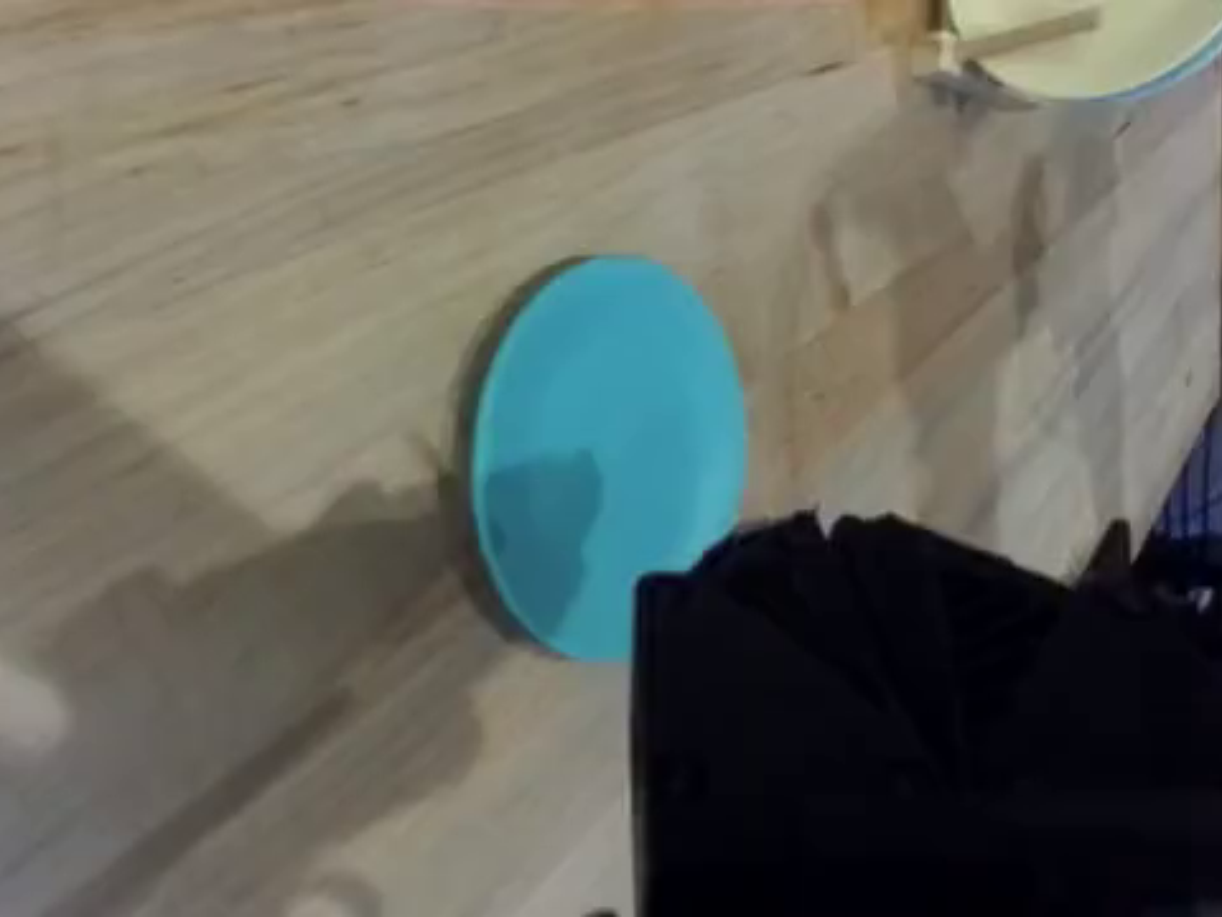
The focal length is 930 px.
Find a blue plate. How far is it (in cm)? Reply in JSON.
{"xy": [607, 462], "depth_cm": 26.6}
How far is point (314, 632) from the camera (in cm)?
20.3
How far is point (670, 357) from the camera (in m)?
0.28
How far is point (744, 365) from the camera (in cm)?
32.0
